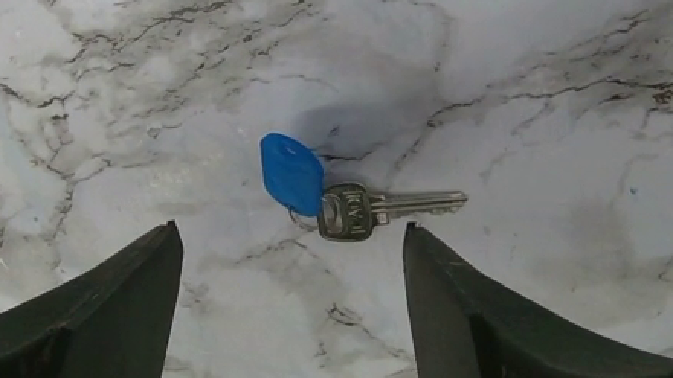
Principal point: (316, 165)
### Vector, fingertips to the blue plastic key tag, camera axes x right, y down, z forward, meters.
(-0.001, -0.014, 0.042)

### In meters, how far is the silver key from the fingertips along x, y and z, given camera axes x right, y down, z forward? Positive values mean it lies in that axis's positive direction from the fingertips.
(0.020, -0.003, 0.064)

